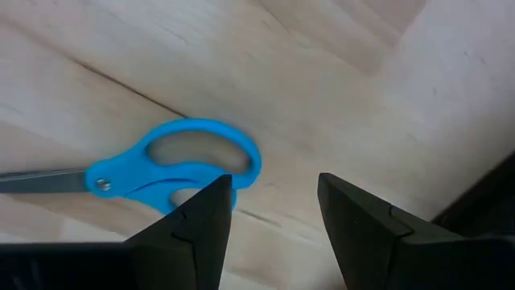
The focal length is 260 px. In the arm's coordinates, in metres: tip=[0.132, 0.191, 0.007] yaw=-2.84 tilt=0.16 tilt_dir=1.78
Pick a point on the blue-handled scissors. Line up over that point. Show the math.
Blue-handled scissors: pixel (174, 168)
Spot straight below the gripper: (277, 157)
Error right in the picture ≈ -0.050 m
Error up in the picture ≈ -0.001 m
Picture right, in the arm's axes = (cos(yaw), sin(yaw)) = (cos(-2.84), sin(-2.84)) = (-0.955, -0.297)
Picture up, in the arm's axes = (-sin(yaw), cos(yaw)) = (0.297, -0.955)
Move = error right · picture right + error up · picture up = -0.050 · (-0.955, -0.297) + (-0.001) · (0.297, -0.955) = (0.047, 0.016) m
New position = tip + move = (0.132, 0.191) + (0.047, 0.016) = (0.179, 0.207) m
Length of the move = √(0.047² + 0.016²) = 0.050 m
Lined up before moving (within 0.02 m)? 0.050 ≥ 0.02, so no
